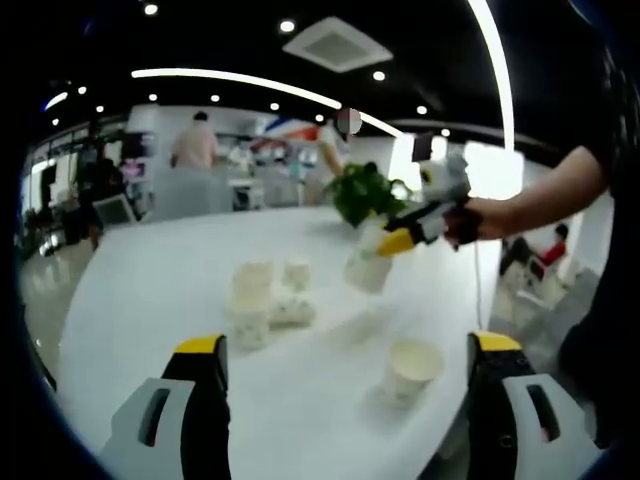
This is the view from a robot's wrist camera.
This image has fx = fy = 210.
How far away does the lone cup @ <409, 368> sit from the point where this was shot?
1. 102mm
2. 201mm
Answer:
2. 201mm
what depth is the white worktop @ <161, 289> at
1. 56mm
2. 103mm
3. 189mm
4. 346mm
Answer:
4. 346mm
Give me the range from the camera to the surface at <415, 88>.
1. 1093mm
2. 1753mm
3. 2813mm
4. 681mm
Answer:
3. 2813mm
Checking: how far is the surface at <246, 193> from my camera right now?
1. 2536mm
2. 1168mm
Answer:
1. 2536mm
Would you say the surface at <480, 264> is behind the surface at <382, 271>, depth-wise, from the camera's view?
1. No
2. Yes
Answer:
2. Yes
I want to know how far the surface at <361, 317> is from the camera.
1. 224mm
2. 407mm
Answer:
2. 407mm
For this image, determine the depth of the surface at <250, 238>.
1. 739mm
2. 1527mm
Answer:
1. 739mm
